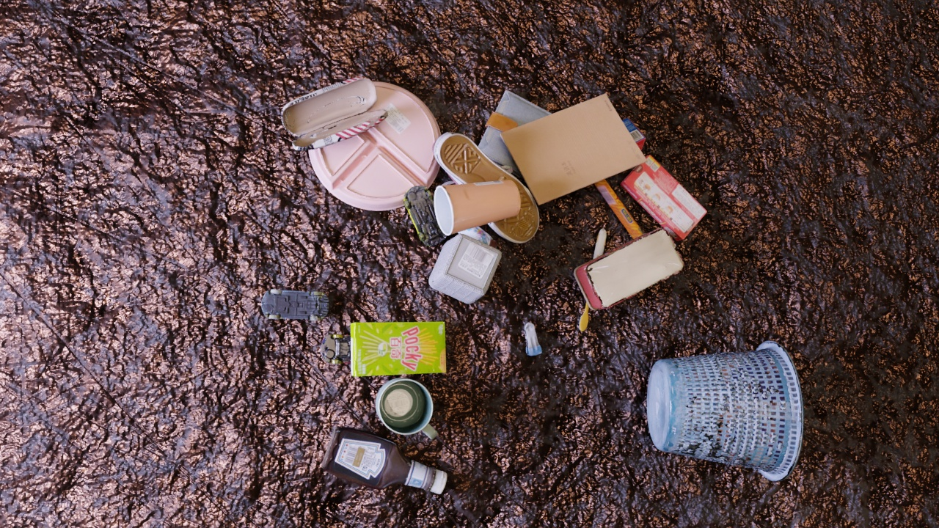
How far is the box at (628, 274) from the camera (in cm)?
115.2
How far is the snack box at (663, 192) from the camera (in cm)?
123.1
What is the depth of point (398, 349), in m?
1.076
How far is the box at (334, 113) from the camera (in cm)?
108.5
